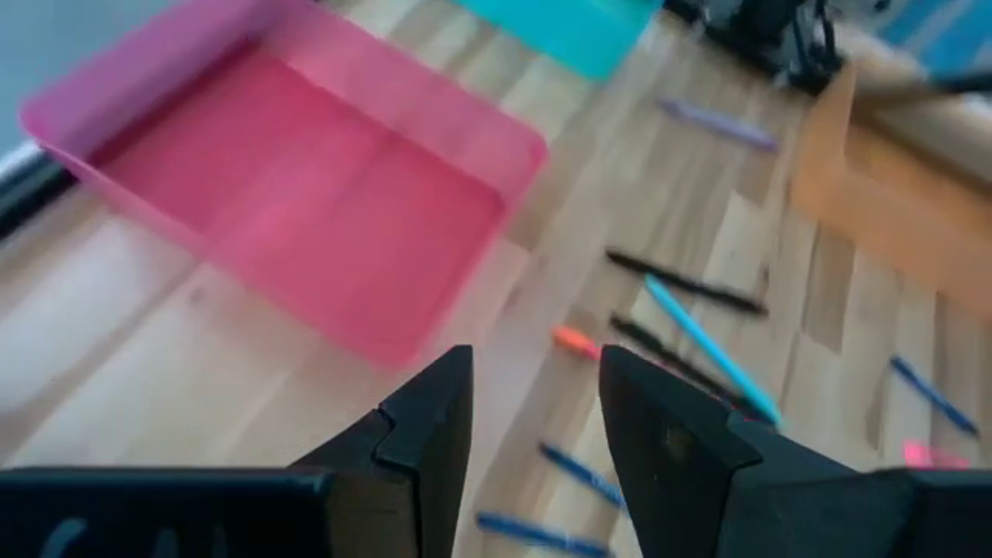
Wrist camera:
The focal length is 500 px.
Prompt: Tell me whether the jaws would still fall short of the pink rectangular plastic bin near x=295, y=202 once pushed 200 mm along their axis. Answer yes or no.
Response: yes

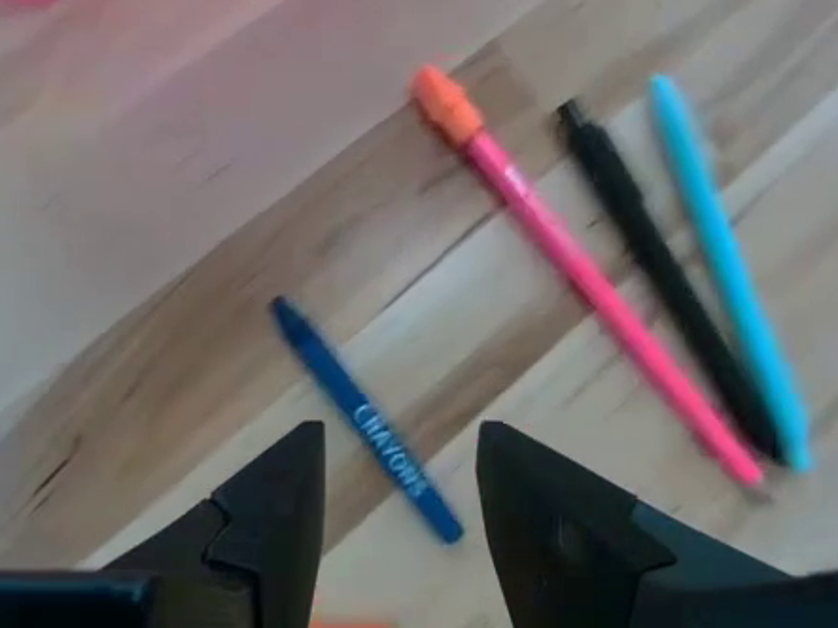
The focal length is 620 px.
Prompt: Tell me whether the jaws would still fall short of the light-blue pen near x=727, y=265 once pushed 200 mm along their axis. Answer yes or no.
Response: no

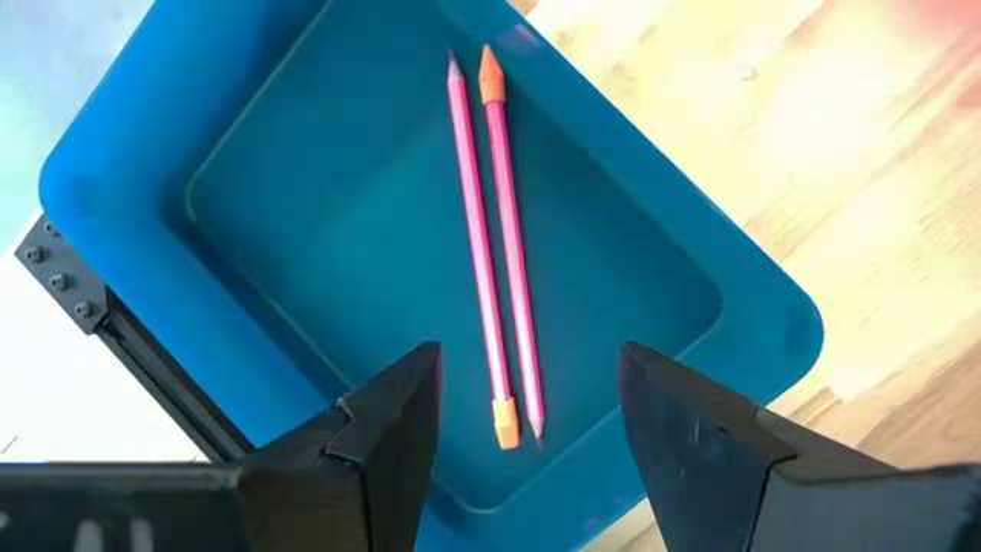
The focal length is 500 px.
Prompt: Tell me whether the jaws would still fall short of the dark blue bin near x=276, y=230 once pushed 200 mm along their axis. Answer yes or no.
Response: no

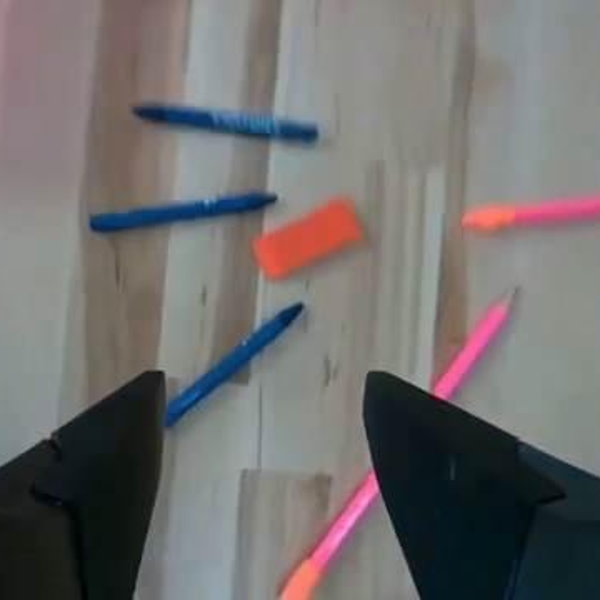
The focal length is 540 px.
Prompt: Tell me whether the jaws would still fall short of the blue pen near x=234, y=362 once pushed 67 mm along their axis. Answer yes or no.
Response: yes

